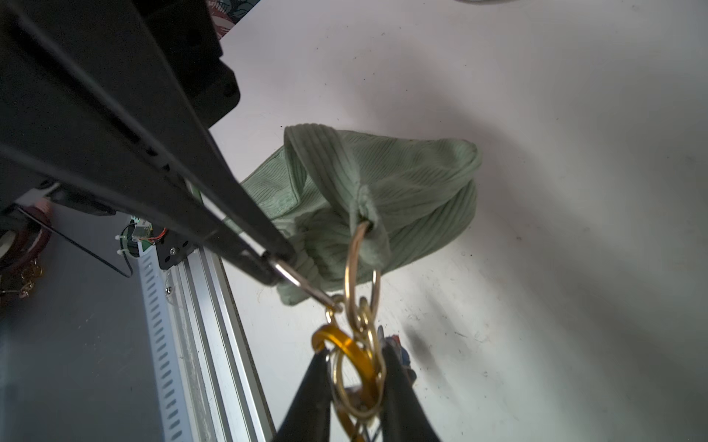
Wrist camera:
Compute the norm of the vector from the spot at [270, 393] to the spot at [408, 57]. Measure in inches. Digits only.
15.5
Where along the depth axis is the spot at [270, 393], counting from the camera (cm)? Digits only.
26.3
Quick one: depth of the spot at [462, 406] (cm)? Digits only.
20.3
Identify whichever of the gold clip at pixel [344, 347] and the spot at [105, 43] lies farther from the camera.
gold clip at pixel [344, 347]
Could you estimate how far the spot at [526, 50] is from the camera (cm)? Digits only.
26.0
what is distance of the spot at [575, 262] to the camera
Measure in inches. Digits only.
8.0
